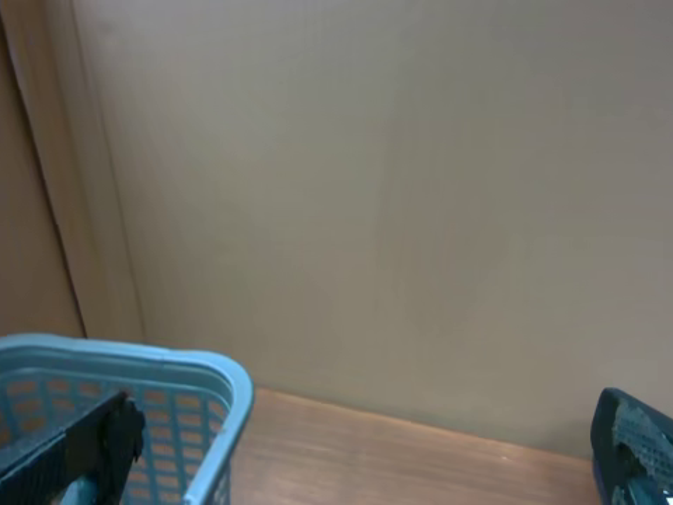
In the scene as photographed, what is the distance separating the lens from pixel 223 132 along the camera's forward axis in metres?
0.646

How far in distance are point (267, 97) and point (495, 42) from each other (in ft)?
0.956

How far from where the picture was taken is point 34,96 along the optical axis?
2.086 feet

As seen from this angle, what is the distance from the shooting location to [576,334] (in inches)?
23.80

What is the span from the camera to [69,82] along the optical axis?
26.84 inches

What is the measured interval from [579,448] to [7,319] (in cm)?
83.3

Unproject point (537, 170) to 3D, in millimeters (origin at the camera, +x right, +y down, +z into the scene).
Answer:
(243, -99, 531)

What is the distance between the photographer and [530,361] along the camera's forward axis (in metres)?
0.642

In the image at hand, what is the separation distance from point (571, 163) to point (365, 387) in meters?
0.467

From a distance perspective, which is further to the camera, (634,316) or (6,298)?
(6,298)

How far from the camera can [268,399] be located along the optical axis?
2.608 ft

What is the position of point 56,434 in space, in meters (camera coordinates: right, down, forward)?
(-0.045, 0.030, 0.076)

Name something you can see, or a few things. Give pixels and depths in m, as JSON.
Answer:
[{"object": "basket", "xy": [184, 386], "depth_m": 0.454}]

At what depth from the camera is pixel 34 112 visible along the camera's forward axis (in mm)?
638

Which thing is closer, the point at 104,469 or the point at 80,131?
the point at 104,469

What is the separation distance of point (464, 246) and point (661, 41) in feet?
1.010

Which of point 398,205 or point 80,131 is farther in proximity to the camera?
point 80,131

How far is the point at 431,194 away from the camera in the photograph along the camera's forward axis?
0.588 meters
